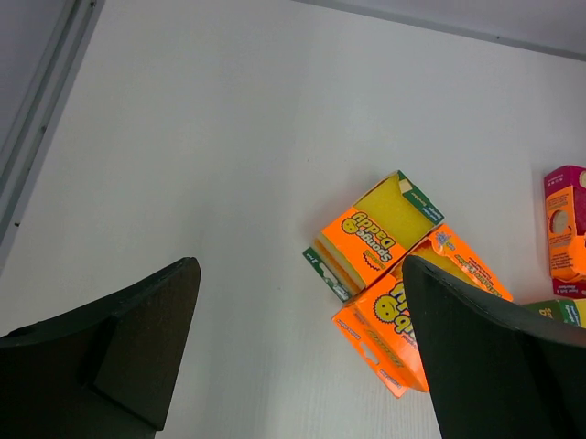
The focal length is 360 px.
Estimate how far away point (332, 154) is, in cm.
43.1
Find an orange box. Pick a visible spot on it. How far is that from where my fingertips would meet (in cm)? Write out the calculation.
Where the fingertips would meet: at (299, 266), depth ≈ 14.9 cm
Orange box: at (564, 183), depth ≈ 42.3 cm
Ahead = object depth - fingertip depth = 42.3 - 14.9 = 27.4 cm
Right of the fingertips ≈ 31.8 cm
Down from the fingertips ≈ -6.3 cm
Distance = √(ahead² + right² + down²) = √(27.4² + 31.8² + (-6.3)²) = 42.4 cm
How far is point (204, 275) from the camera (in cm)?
36.8
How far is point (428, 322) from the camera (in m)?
0.12
